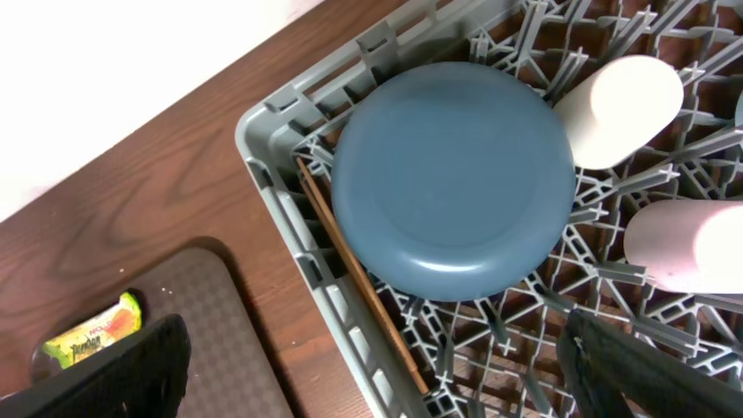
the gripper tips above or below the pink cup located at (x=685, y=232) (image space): below
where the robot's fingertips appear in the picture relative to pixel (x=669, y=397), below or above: above
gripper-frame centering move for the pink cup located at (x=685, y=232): right: 21.2 cm; down: 4.8 cm
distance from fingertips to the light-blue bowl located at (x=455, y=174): 19.6 cm
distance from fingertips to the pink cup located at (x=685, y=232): 26.4 cm
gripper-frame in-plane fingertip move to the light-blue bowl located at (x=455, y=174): right: 6.2 cm; down: 2.0 cm
